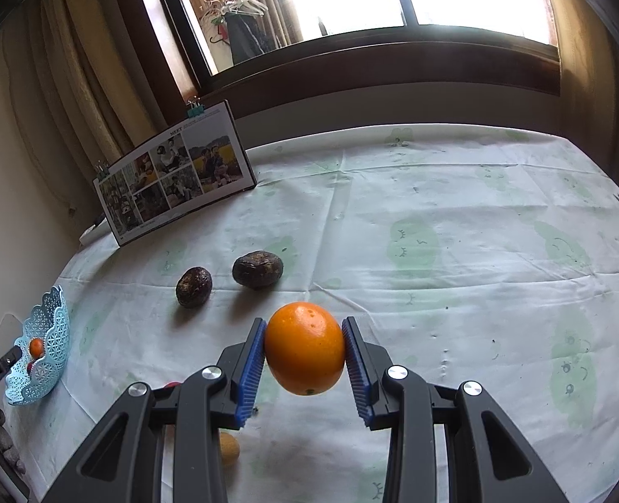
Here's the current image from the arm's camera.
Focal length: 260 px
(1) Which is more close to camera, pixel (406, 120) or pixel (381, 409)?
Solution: Pixel (381, 409) sits closer.
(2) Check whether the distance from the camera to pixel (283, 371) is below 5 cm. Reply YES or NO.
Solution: NO
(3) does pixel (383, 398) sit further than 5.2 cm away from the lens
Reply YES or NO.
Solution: YES
